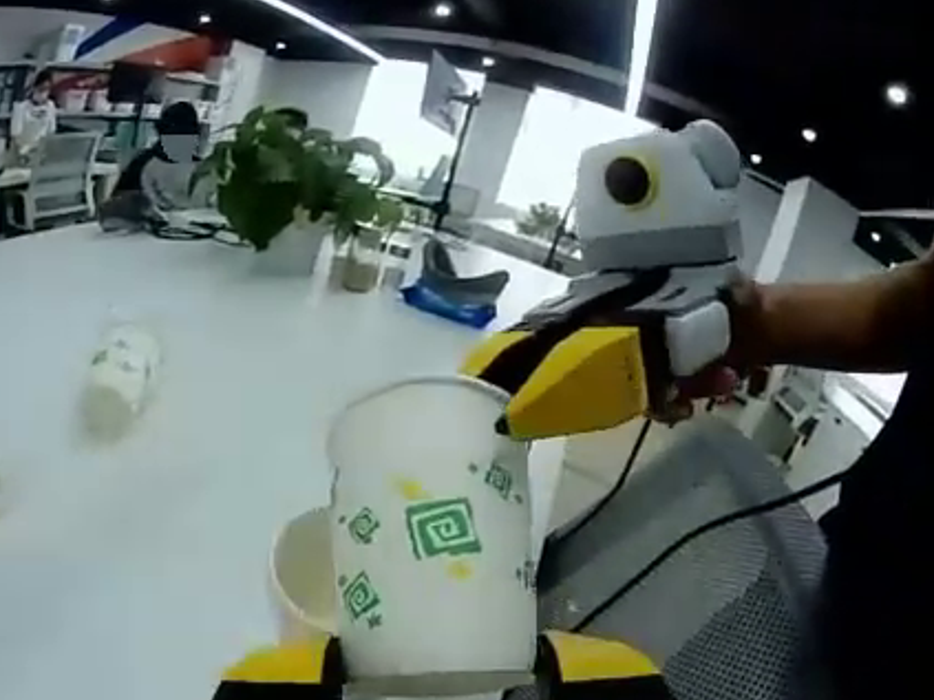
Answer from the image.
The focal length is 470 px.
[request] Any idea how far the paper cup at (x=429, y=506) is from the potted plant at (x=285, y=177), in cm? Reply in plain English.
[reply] approx 71.3 cm
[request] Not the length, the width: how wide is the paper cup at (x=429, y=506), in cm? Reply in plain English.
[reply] 5.3 cm or so.
